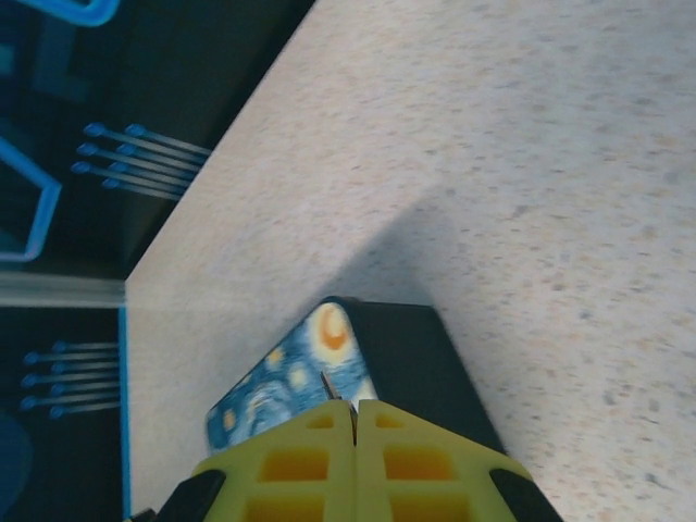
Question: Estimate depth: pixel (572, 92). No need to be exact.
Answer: It's roughly 0.21 m from the lens.

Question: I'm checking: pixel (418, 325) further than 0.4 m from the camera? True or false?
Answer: False.

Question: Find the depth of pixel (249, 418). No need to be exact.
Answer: It's about 0.26 m away.

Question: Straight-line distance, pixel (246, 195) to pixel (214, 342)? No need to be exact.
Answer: About 0.17 m apart.

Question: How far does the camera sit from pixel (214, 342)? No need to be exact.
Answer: About 0.48 m from the camera.

